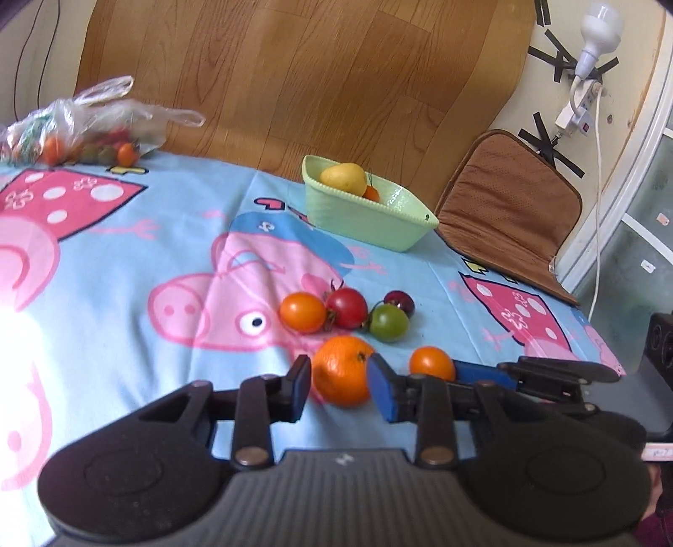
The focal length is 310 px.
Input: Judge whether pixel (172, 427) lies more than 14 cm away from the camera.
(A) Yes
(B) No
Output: (B) No
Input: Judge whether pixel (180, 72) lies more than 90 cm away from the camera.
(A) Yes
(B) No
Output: (B) No
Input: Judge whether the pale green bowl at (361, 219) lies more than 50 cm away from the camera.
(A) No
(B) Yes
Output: (A) No
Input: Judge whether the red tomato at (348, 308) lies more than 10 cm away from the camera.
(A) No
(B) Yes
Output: (B) Yes
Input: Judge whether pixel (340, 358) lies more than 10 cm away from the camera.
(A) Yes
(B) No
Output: (A) Yes
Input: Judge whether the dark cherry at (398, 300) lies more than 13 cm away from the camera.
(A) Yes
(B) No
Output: (A) Yes
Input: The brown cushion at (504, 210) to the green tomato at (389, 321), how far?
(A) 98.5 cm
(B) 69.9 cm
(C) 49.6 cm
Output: (C) 49.6 cm
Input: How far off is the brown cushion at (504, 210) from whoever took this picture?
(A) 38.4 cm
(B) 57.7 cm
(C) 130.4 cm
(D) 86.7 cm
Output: (B) 57.7 cm
